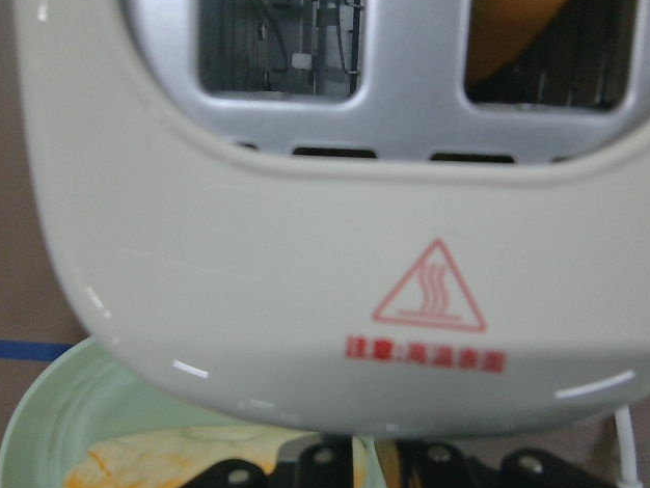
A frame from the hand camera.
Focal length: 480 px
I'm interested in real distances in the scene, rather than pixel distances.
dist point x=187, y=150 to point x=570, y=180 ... 0.06 m
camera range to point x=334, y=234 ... 0.07 m
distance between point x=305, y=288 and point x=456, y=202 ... 0.03 m
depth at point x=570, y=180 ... 0.07 m
